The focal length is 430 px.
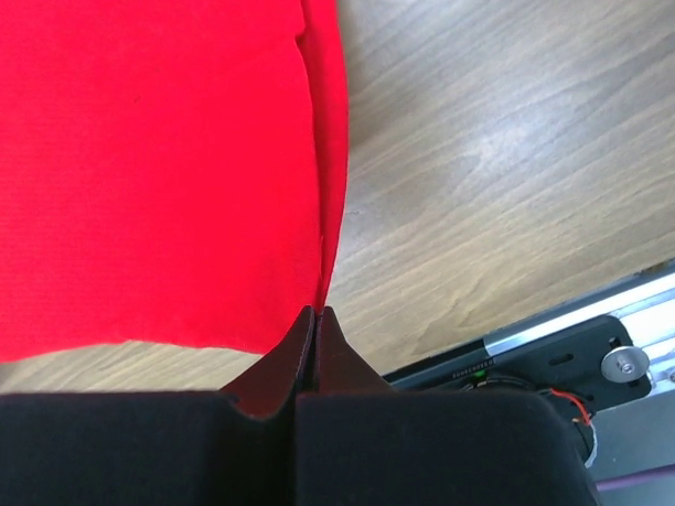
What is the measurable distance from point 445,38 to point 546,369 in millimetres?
230

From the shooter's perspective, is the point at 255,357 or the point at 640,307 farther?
the point at 255,357

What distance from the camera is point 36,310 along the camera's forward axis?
0.353 meters

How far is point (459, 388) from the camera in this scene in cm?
31.1

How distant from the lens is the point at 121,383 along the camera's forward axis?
1.230ft

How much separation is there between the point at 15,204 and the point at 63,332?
0.112 meters

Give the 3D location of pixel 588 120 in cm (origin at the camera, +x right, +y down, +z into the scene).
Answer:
(13.9, -7.3, 24.0)

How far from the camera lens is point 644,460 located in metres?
0.335

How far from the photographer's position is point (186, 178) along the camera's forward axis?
29.2 cm

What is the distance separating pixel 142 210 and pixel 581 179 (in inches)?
11.29

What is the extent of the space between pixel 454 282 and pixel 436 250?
0.027m

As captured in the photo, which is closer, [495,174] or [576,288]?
[495,174]

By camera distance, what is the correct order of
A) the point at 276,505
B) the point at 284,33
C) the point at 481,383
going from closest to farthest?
the point at 276,505, the point at 284,33, the point at 481,383

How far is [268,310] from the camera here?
0.322m

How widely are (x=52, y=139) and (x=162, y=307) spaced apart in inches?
5.47

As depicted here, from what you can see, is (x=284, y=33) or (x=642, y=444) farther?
(x=642, y=444)

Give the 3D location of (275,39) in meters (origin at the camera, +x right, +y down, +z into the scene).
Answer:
(-0.035, -0.120, 0.243)

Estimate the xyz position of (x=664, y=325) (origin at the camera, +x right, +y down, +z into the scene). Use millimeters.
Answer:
(217, 48, 284)

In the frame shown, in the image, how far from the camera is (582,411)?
0.315 meters

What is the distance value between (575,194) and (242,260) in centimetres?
22.0

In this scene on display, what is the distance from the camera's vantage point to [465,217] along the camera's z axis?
0.272m

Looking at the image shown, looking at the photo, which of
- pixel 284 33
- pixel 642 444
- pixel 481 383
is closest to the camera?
pixel 284 33

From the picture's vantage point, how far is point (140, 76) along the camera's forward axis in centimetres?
26.0
